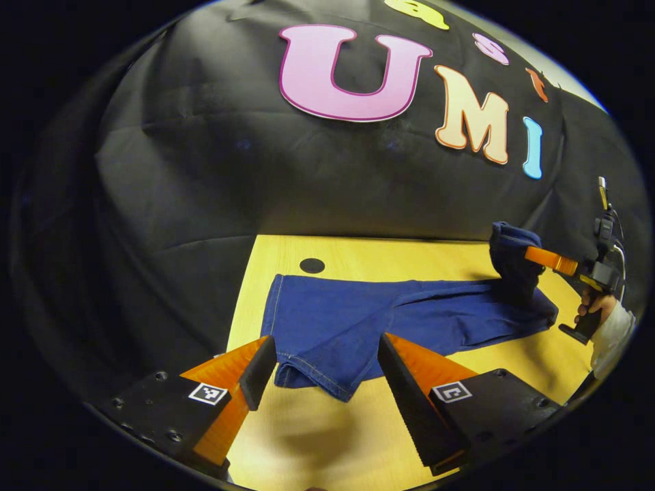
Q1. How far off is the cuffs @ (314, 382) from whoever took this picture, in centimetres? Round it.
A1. about 21 centimetres

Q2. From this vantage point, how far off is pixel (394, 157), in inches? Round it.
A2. about 17 inches

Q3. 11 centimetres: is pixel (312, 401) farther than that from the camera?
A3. yep

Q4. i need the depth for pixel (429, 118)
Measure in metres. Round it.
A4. about 0.38 metres

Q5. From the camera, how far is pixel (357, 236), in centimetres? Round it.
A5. about 59 centimetres

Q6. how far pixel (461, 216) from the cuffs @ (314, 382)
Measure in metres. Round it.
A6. about 0.63 metres

